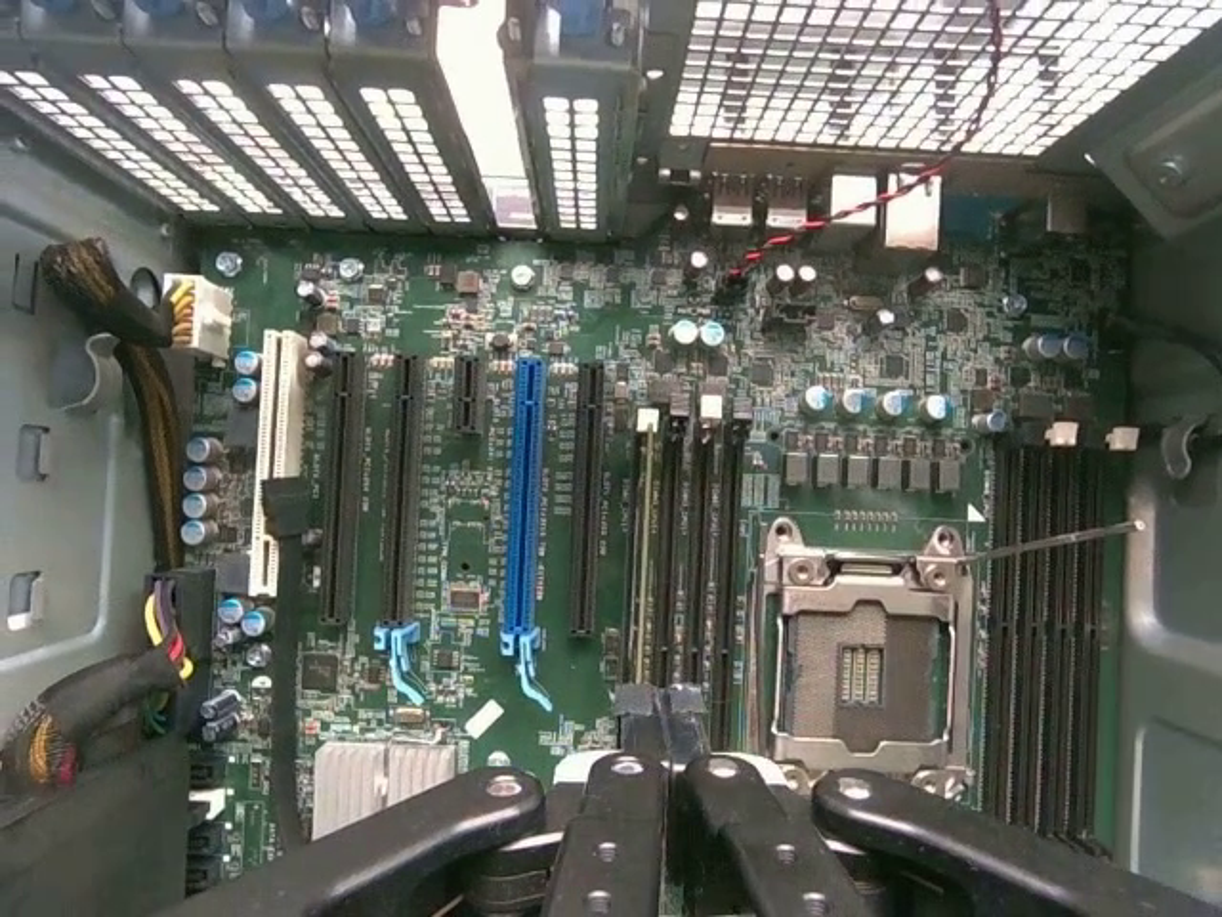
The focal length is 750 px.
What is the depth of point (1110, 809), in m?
0.26
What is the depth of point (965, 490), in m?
0.26
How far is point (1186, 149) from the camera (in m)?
0.19
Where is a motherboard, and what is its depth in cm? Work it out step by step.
Position in the image: (600, 469)
Endpoints: (190, 555), (1108, 546)
Apparent size = sqrt((1108 - 190)**2 + (555 - 546)**2) = 918 px
Physical size ~ 31.8 cm
Distance = focal length * physical size / apparent size = 750 * 31.8 / 918 = 26.0 cm
